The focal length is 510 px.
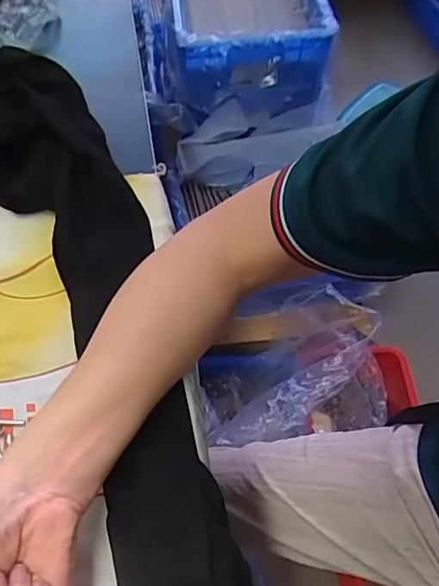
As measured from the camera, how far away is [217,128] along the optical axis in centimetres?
106.4

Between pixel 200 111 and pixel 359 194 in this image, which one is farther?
pixel 200 111

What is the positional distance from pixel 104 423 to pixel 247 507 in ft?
1.170

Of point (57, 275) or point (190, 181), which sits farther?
point (190, 181)

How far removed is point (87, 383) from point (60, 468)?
5.1 centimetres

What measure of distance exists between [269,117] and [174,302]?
855 millimetres

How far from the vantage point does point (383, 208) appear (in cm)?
25.6

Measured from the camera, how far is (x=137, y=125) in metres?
0.559

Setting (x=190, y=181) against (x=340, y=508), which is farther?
(x=190, y=181)

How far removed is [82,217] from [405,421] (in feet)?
1.289

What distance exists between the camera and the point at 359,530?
513mm

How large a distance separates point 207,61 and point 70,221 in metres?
0.665

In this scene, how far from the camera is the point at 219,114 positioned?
41.64 inches

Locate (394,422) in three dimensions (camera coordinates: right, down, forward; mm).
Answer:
(189, 142, 567)

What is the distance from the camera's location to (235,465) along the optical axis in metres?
0.605

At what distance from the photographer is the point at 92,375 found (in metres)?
0.287

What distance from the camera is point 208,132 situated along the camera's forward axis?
1.066 meters

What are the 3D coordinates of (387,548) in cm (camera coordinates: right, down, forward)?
(16.7, 25.7, 51.1)

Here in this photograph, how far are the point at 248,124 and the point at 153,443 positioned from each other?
2.885ft

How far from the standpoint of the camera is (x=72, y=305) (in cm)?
36.8

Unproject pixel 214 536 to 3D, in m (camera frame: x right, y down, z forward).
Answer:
(-0.003, 0.142, 0.287)

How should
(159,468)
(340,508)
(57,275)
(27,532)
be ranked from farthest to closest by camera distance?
(340,508) > (57,275) > (159,468) > (27,532)

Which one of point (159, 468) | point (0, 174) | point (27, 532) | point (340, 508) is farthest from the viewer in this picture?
point (340, 508)
